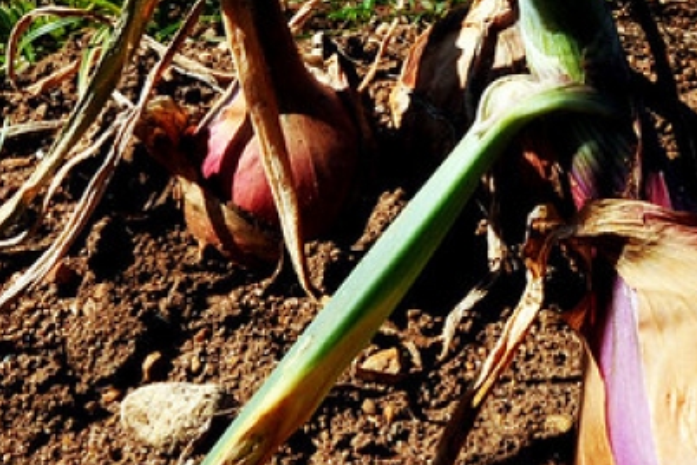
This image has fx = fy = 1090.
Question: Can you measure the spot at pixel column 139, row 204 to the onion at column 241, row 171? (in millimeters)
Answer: 44 millimeters

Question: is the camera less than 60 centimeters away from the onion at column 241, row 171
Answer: yes

